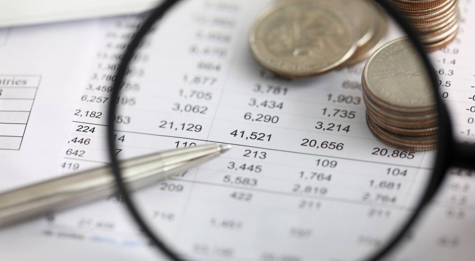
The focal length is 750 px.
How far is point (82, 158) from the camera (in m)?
0.199
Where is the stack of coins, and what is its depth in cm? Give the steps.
Pixel: (399, 98)
Edge pixels: (387, 43), (413, 150)
Size in pixels = √((413 − 387)² + (150 − 43)²) = 110 px
Actual size ≈ 2.8 cm
Distance from the camera = focal length × actual size / size in pixels = 750 × 2.8 / 110 = 19.1 cm
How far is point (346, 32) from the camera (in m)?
0.216
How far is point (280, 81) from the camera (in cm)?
21.4
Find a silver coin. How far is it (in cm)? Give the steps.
Pixel: (398, 78)
Edge pixels: (377, 51), (422, 111)
Size in pixels = √((422 − 377)² + (111 − 51)²) = 75 px
Actual size ≈ 2.0 cm
Distance from the camera = focal length × actual size / size in pixels = 750 × 2.0 / 75 = 20.0 cm
